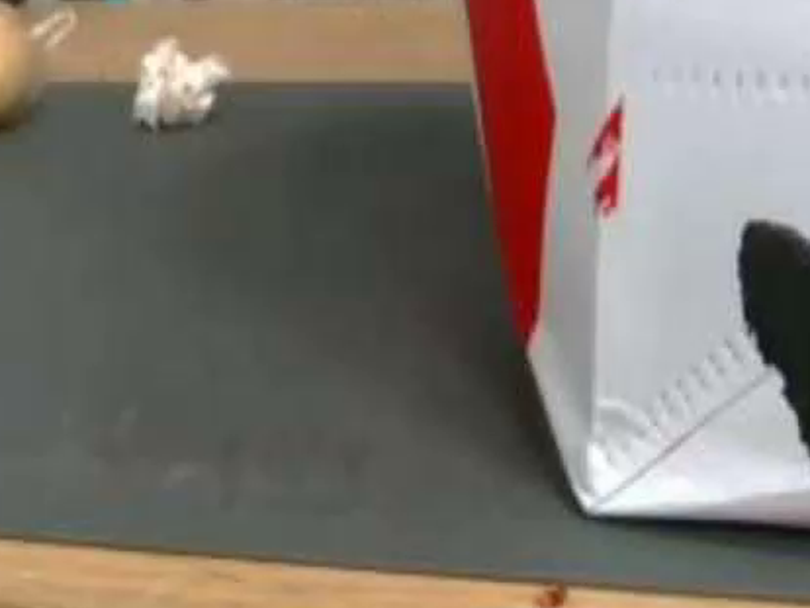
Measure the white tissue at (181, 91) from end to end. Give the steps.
Actual size ≈ 4.7 cm
Endpoints: (139, 75), (214, 104)
Apparent size = √((214 - 139)² + (104 - 75)²) = 80 px
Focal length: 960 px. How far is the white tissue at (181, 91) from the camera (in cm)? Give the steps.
Depth = focal length × actual size / apparent size = 960 × 4.7 / 80 = 56.4 cm
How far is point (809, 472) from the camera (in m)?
0.241
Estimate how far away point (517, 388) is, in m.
0.324
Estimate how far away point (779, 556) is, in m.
0.250
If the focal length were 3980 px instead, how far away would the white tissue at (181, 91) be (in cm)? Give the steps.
Depth = focal length × actual size / apparent size = 3980 × 4.7 / 80 = 233.8 cm
